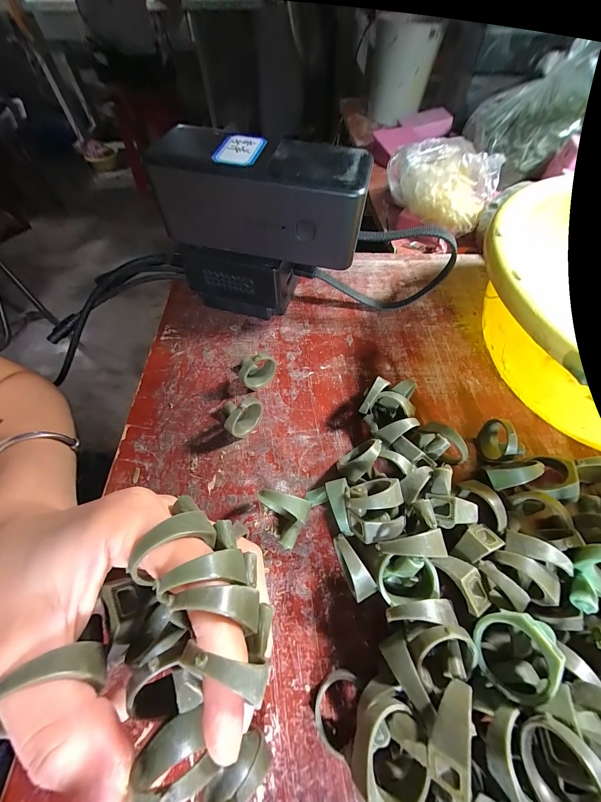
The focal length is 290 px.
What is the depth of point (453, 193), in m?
0.286
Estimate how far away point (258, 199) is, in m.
0.153
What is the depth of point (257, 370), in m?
0.186
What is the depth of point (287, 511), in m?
0.136
